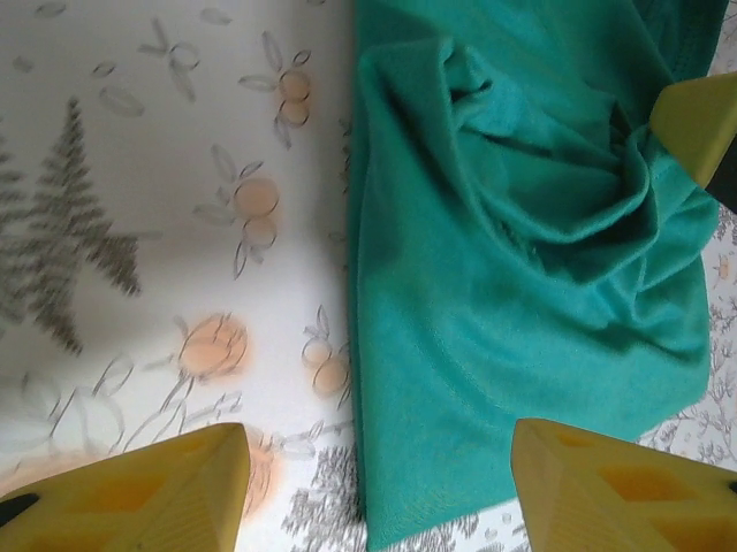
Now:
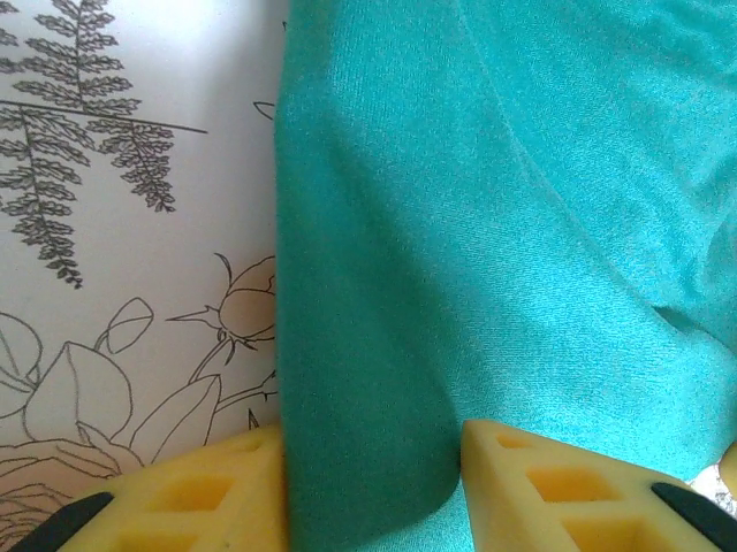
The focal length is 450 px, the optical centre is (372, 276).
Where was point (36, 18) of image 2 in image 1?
[40, 181]
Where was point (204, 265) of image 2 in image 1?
[166, 328]
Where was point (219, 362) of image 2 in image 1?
[182, 393]
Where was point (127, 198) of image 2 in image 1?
[109, 290]
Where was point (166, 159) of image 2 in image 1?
[134, 259]
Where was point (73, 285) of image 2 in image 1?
[77, 352]
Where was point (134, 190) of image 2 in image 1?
[113, 284]
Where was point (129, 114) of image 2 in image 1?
[106, 233]
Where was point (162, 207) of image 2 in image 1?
[134, 293]
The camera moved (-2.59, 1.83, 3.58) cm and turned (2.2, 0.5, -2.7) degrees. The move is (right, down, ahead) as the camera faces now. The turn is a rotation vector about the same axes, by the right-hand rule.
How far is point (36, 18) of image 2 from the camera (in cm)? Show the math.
Same point in image 1: (40, 181)
Lens distortion: small
Without the rotation = (40, 181) rotated by (-2.2, -0.5, 2.7) degrees = (41, 183)
Shift in y = 183 − 18 = 165 px
Pixels from centre = 183 − 276 = -93 px
Depth = (focal length × move down − pixels from centre × move ahead) ÷ shift = (450 × 1.83 − (-93) × 3.58) ÷ 165 = (823.5 − (-332.94)) ÷ 165 = 1156.44 ÷ 165 = 7.0 cm
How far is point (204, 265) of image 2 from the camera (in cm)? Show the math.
Same point in image 1: (166, 328)
Lens distortion: small
Without the rotation = (166, 328) rotated by (-2.2, -0.5, 2.7) degrees = (158, 336)
Shift in y = 336 − 265 = 71 px
Pixels from centre = 336 − 276 = 60 px
Depth = (focal length × move down − pixels from centre × move ahead) ÷ shift = (450 × 1.83 − 60 × 3.58) ÷ 71 = (823.5 − 214.8) ÷ 71 = 608.7 ÷ 71 = 8.6 cm
